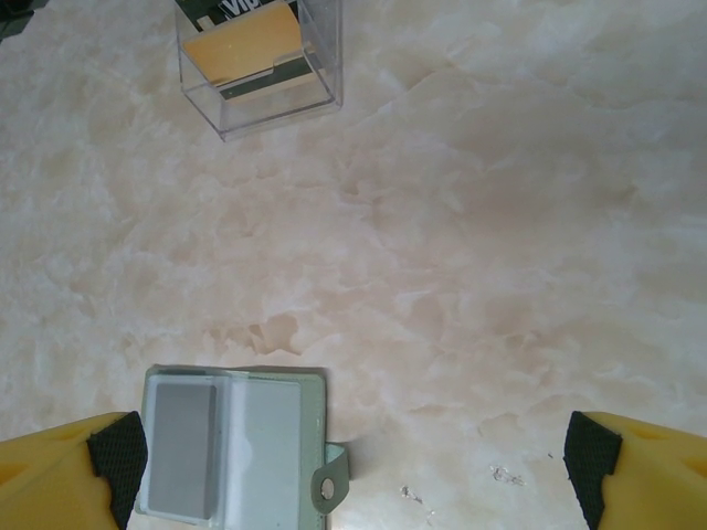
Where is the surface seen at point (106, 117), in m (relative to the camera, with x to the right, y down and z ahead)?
(-0.241, -0.148, 0.420)

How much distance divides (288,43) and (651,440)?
290 millimetres

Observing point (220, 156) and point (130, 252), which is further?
point (130, 252)

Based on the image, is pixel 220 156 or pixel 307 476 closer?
pixel 307 476

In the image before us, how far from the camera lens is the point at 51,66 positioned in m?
0.481

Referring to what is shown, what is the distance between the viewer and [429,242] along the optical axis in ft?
0.843

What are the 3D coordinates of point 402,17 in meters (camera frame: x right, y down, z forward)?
(0.033, -0.170, 0.289)

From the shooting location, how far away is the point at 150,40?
1.338 ft

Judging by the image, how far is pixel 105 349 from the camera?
367 millimetres

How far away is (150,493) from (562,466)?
270mm

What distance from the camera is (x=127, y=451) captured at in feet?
0.286

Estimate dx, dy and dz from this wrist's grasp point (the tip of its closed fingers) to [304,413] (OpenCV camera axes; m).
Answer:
(-0.031, 0.054, 0.175)

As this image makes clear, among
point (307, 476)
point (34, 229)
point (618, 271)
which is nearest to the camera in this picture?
point (618, 271)

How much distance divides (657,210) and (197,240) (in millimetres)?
300

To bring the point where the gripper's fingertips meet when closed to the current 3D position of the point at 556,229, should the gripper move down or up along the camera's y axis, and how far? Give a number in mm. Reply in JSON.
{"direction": "up", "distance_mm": 57}

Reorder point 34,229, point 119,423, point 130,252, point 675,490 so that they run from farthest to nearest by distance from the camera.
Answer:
point 34,229 → point 130,252 → point 119,423 → point 675,490

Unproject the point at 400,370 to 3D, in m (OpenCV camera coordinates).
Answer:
(0.027, 0.058, 0.252)

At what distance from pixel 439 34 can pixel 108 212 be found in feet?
1.045

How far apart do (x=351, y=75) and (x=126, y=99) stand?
24.3 centimetres

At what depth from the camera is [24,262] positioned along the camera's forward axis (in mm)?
442

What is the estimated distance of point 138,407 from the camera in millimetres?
339

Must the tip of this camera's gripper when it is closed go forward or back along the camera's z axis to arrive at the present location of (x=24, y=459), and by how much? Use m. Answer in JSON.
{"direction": "back", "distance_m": 0.023}

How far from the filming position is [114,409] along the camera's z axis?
13.81 inches

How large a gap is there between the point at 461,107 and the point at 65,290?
0.383 meters

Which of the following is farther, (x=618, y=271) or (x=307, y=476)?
(x=307, y=476)

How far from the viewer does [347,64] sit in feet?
0.994

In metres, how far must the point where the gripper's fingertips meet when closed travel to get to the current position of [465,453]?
0.161
